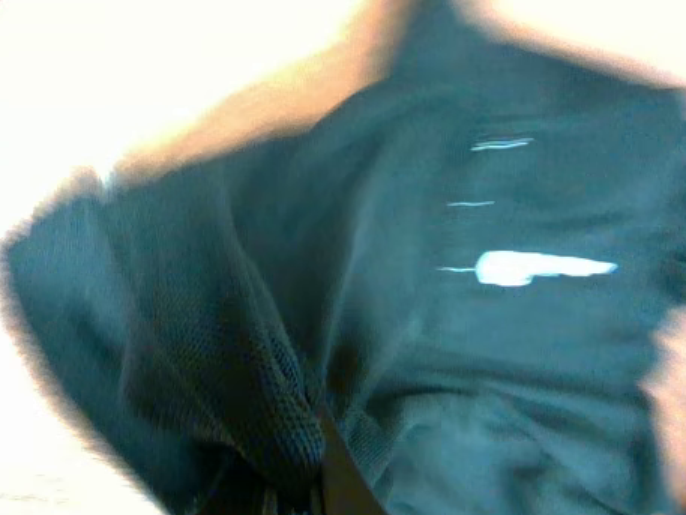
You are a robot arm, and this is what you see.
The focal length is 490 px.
Camera-wise, the surface at <412, 440> or the surface at <228, 180>, which is closer? -> surface at <228, 180>
whether the surface at <14, 191> is farther from the viewer than the surface at <370, 415> -> No.
camera to the surface at <511, 92> distance pls
[centimetres] Digits only. -> 28.2
If I drew a straight line from the surface at <511, 92> to the surface at <228, 180>, how long would it be in centimetres? Digits only. -> 17.4
what's the real distance the surface at <389, 431> to the surface at <14, 191>
[centimetres] Digits only. -> 22.0
Which of the surface at <297, 92> and the surface at <389, 431> is the camera farther from? -> surface at <389, 431>
